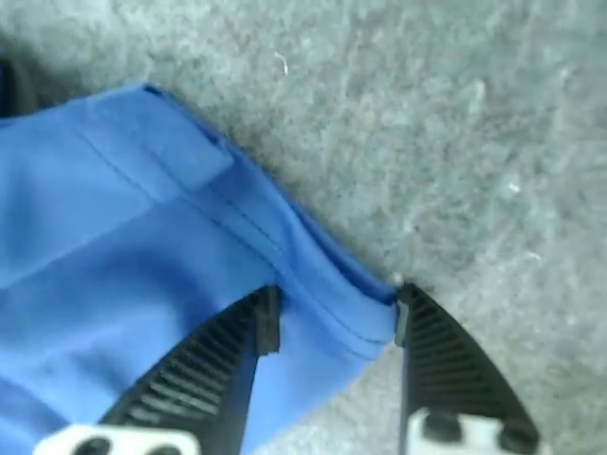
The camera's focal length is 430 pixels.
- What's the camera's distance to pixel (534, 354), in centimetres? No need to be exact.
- approx. 13 centimetres
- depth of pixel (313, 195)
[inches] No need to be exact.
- approx. 4 inches
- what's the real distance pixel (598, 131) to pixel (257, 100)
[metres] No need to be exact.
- approx. 0.08 metres
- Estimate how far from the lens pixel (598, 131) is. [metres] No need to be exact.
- approx. 0.10 metres
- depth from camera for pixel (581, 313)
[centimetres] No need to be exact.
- approx. 13 centimetres
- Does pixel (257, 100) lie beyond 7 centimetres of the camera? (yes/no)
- yes
